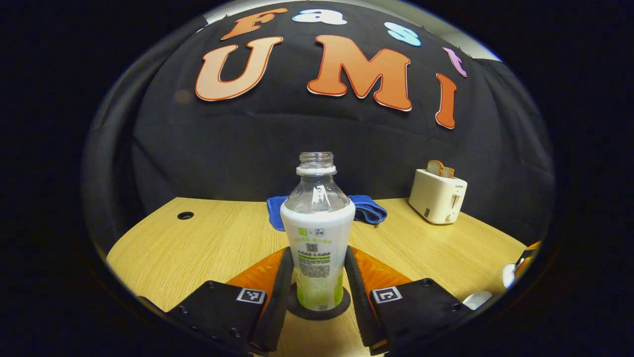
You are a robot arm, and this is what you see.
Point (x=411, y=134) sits 44 centimetres from the camera.
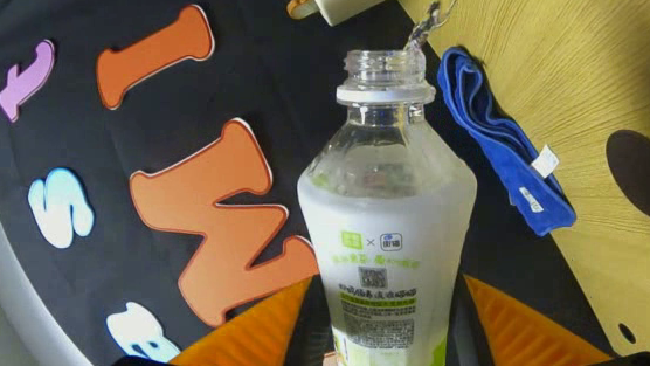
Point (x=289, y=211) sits 61 centimetres from the camera.
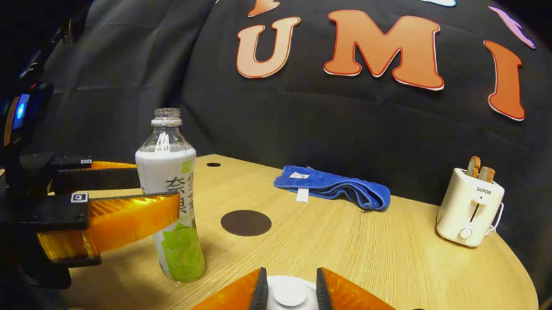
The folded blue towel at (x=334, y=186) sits 50 centimetres from the camera.
